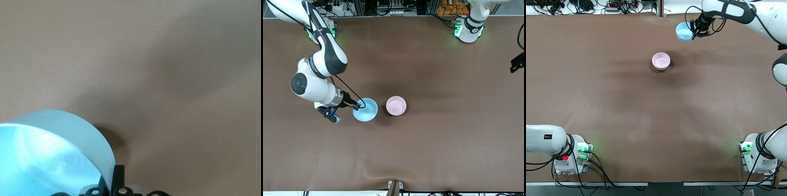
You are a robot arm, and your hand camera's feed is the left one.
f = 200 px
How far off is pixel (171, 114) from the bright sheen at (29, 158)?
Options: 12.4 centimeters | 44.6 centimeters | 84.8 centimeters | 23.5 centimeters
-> 23.5 centimeters
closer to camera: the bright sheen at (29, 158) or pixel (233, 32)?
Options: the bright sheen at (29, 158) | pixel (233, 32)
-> the bright sheen at (29, 158)
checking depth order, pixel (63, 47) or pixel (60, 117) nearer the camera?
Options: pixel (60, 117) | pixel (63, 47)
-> pixel (60, 117)
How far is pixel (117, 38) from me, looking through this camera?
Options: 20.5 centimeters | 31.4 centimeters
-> 31.4 centimeters
